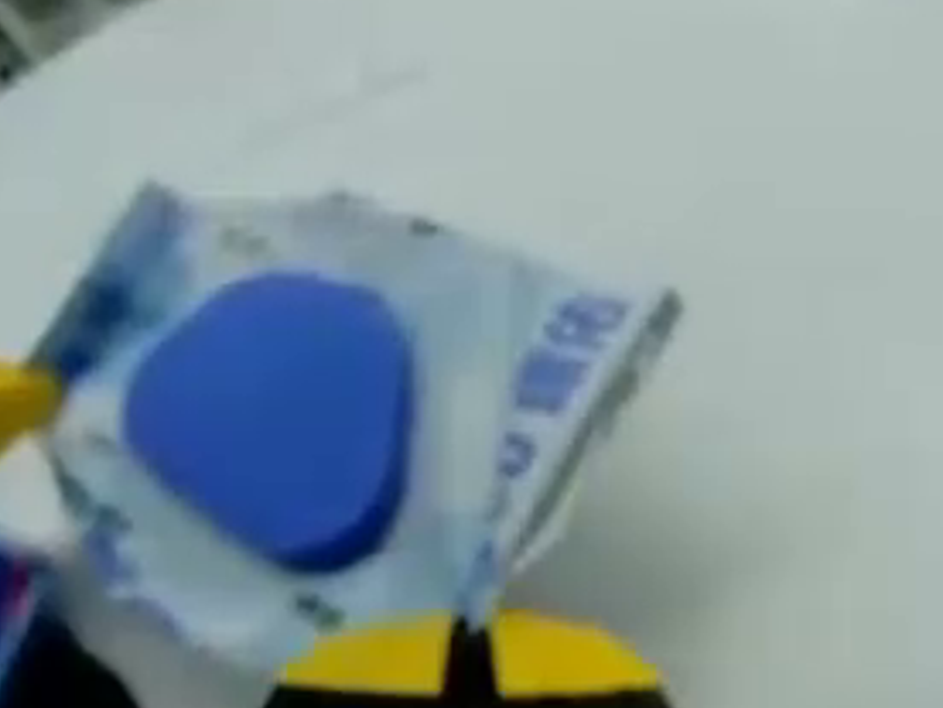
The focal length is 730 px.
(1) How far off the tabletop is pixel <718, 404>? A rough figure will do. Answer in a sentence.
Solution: Relative to the tabletop, the height of pixel <718, 404> is 0 cm.
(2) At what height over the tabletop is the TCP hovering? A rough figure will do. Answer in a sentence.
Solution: The fingertips are 6 cm off the tabletop.
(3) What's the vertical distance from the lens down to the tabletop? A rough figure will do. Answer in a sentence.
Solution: The camera is 19 cm above the tabletop.
